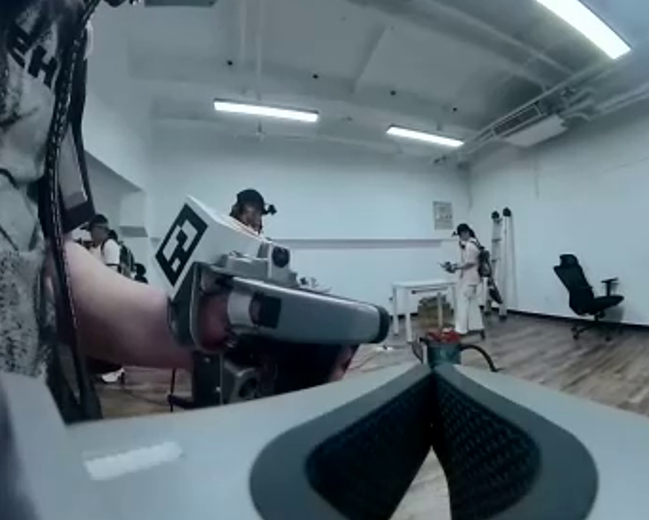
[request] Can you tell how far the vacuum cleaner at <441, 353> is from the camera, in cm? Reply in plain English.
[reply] From where the picture was taken, the vacuum cleaner at <441, 353> is about 227.9 cm away.
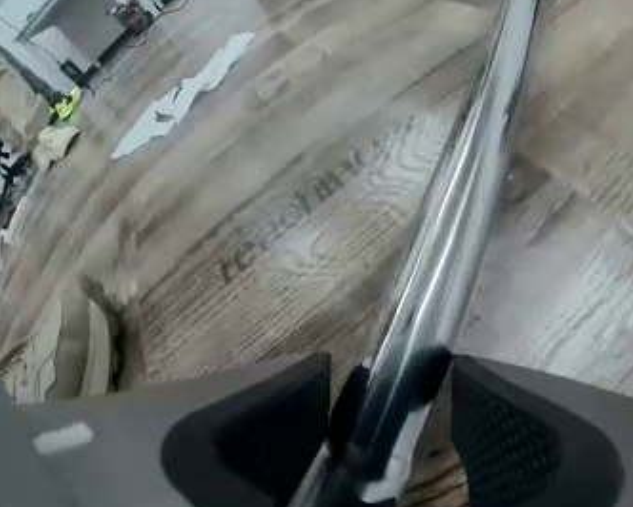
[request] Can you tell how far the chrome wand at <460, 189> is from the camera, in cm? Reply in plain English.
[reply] From where the picture was taken, the chrome wand at <460, 189> is about 10.1 cm away.
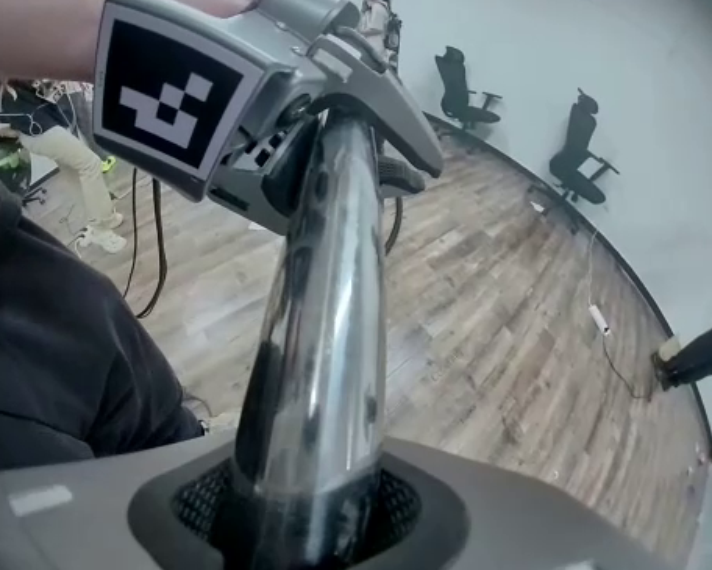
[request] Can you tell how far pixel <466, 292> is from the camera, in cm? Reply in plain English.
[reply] From where the picture was taken, pixel <466, 292> is about 121.8 cm away.
